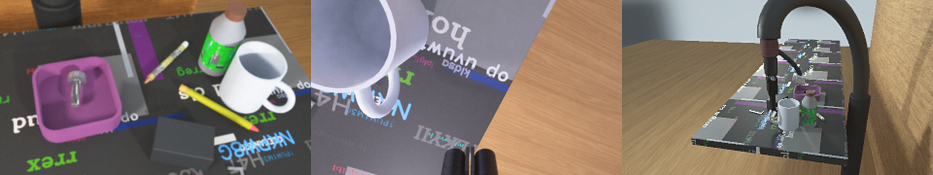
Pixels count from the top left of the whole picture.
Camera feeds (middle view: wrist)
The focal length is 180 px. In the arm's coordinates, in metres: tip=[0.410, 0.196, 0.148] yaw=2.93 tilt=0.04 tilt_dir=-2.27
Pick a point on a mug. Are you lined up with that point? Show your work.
Mug: pixel (361, 30)
Spot straight below the gripper: (469, 83)
Error right in the picture ≈ -0.109 m
Error up in the picture ≈ 0.059 m
Picture right, in the arm's axes = (cos(yaw), sin(yaw)) = (cos(2.93), sin(2.93)) = (-0.978, 0.210)
Picture up, in the arm's axes = (-sin(yaw), cos(yaw)) = (-0.210, -0.978)
Move = error right · picture right + error up · picture up = -0.109 · (-0.978, 0.210) + 0.059 · (-0.210, -0.978) = (0.094, -0.081) m
New position = tip + move = (0.410, 0.196) + (0.094, -0.081) = (0.504, 0.115) m
Distance to move = √(0.094² + (-0.081)²) = 0.124 m
Lined up (within 0.02 m)? 0.124 ≥ 0.02, so no
